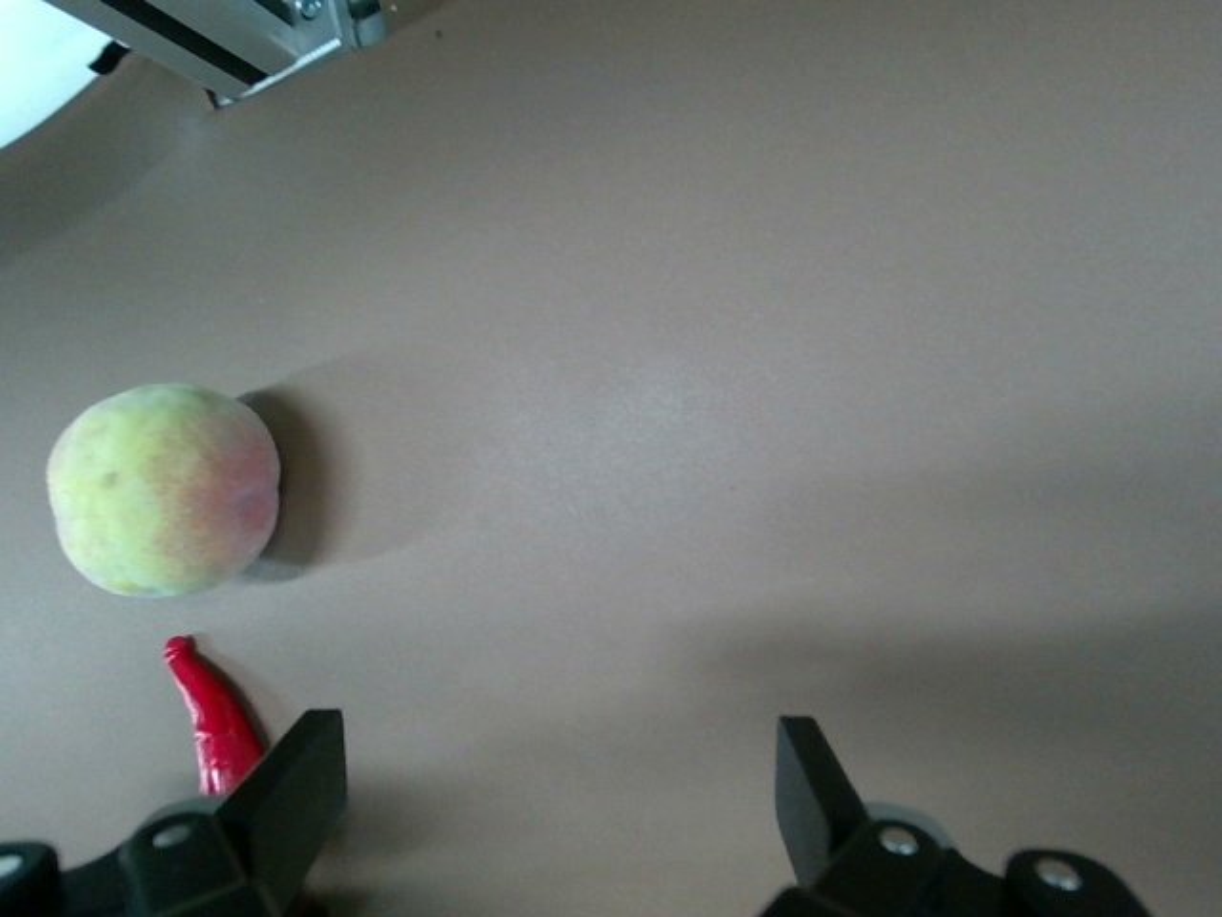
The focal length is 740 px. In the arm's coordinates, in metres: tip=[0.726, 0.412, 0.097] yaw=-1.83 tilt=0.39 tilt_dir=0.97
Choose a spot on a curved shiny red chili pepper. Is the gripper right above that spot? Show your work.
Curved shiny red chili pepper: pixel (226, 746)
Spot straight below the gripper: (685, 635)
Offset right in the image ≈ -0.194 m
Offset up in the image ≈ -0.055 m
Image right, in the arm's axes = (cos(yaw), sin(yaw)) = (cos(-1.83), sin(-1.83)) = (-0.256, -0.967)
Image up, in the arm's axes = (-sin(yaw), cos(yaw)) = (0.967, -0.256)
Move = offset right × image right + offset up × image up = -0.194 × (-0.256, -0.967) + (-0.055) × (0.967, -0.256) = (-0.004, 0.202) m
Target = tip + move = (0.726, 0.412) + (-0.004, 0.202) = (0.722, 0.614) m
Distance to move = √((-0.004)² + 0.202²) = 0.202 m
Lined up (within 0.02 m)? 0.202 ≥ 0.02, so no
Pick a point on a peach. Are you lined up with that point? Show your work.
Peach: pixel (163, 476)
Spot straight below the gripper: (685, 635)
Offset right in the image ≈ -0.166 m
Offset up in the image ≈ 0.059 m
Image right, in the arm's axes = (cos(yaw), sin(yaw)) = (cos(-1.83), sin(-1.83)) = (-0.256, -0.967)
Image up, in the arm's axes = (-sin(yaw), cos(yaw)) = (0.967, -0.256)
Move = offset right × image right + offset up × image up = -0.166 × (-0.256, -0.967) + 0.059 × (0.967, -0.256) = (0.100, 0.145) m
Target = tip + move = (0.726, 0.412) + (0.100, 0.145) = (0.826, 0.557) m
Distance to move = √(0.100² + 0.145²) = 0.176 m
Lined up (within 0.02 m)? 0.176 ≥ 0.02, so no
